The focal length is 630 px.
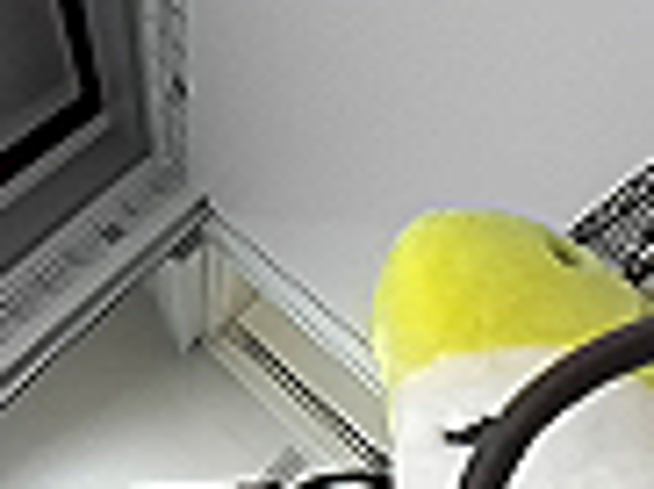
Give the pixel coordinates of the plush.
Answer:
(521, 312)

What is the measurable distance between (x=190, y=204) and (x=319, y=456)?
1644mm

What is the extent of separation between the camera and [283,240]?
1619 mm

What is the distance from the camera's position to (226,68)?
124.1 cm

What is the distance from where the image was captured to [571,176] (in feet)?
2.788

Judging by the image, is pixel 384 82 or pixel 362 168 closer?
pixel 384 82

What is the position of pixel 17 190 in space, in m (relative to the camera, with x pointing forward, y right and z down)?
(1.664, -0.814, -0.142)

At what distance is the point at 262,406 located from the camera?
117.75 inches

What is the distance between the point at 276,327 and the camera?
9.812ft

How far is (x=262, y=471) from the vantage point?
112.80 inches

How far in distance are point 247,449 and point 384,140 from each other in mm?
2212

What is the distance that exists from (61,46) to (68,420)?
1.841m

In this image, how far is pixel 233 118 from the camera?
1.364 metres

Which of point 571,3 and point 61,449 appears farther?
point 61,449

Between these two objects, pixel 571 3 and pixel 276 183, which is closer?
pixel 571 3

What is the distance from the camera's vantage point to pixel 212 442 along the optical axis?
290.6cm

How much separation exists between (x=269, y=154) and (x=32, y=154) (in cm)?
82.6

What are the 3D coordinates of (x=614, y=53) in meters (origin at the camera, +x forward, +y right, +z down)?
(0.689, 0.316, -0.209)
